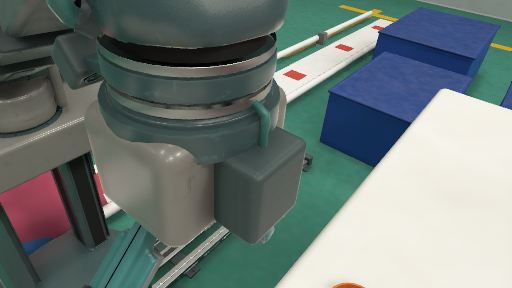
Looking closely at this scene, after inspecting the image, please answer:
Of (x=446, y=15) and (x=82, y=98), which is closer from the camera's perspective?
(x=82, y=98)

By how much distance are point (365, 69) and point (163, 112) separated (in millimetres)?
2370

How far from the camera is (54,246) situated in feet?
3.98

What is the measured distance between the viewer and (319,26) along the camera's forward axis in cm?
417.8

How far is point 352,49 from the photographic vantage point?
3.62 metres

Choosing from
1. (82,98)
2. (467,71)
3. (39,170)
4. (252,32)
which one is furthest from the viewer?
(467,71)

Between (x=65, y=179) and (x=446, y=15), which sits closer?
(x=65, y=179)

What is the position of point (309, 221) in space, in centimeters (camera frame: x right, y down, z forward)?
(26.2, 38.0, 172.1)

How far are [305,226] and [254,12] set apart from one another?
1667mm

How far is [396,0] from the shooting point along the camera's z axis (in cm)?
547.9

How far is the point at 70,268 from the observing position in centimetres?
115.1

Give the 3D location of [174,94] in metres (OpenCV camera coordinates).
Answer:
(-0.024, -0.015, 0.105)

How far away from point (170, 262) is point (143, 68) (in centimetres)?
151.5

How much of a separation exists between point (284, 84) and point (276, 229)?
1.51 metres

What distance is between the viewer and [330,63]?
328.8 centimetres

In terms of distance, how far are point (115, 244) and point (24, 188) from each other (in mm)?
1292

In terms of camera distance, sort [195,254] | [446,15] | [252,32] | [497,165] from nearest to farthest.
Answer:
[252,32]
[497,165]
[195,254]
[446,15]

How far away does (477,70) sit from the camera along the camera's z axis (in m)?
3.26

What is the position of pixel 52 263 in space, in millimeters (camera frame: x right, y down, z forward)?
(-673, 395, 1161)

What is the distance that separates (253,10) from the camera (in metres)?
0.10

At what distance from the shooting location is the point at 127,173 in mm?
126

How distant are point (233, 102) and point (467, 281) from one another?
67.0cm

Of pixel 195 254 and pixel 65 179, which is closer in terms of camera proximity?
pixel 65 179
